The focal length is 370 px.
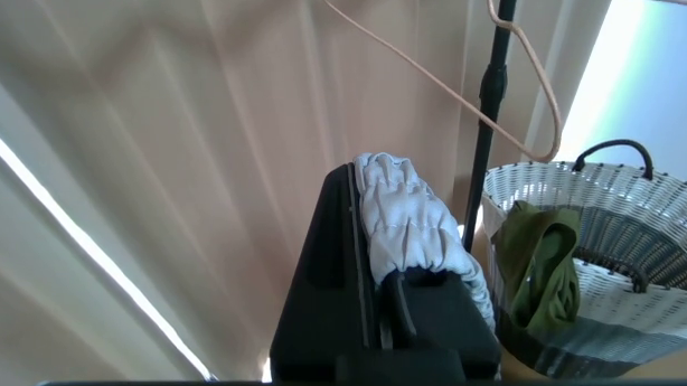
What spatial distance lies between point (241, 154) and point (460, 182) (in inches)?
26.42

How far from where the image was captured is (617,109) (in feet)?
3.847

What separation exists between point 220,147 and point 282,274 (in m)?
0.348

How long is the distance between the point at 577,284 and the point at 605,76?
0.819 meters

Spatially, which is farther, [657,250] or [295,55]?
[657,250]

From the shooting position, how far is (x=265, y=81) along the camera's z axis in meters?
0.527

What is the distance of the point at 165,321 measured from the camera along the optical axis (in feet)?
2.001

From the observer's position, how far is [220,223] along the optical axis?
23.45 inches

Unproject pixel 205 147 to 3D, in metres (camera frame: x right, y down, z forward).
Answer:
(-0.188, -0.063, 0.486)

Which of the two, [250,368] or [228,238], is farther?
[250,368]

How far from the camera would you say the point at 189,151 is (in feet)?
1.608

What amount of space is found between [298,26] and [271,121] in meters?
0.153

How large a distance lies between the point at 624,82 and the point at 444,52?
777 millimetres

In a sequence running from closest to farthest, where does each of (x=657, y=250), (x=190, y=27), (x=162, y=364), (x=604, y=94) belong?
(x=190, y=27) < (x=162, y=364) < (x=657, y=250) < (x=604, y=94)

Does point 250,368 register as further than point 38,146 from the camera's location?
Yes

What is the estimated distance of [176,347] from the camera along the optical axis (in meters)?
0.663

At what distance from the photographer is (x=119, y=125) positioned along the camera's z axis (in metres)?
0.457

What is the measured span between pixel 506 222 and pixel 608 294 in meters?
0.213

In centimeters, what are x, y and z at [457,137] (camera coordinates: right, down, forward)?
(27.6, -13.8, 89.6)

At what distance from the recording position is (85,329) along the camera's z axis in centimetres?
58.1

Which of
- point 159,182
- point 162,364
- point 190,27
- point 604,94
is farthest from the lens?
point 604,94

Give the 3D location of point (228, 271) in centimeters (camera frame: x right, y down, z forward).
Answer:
(-22.0, 14.9, 68.6)

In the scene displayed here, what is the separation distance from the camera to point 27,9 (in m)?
0.347
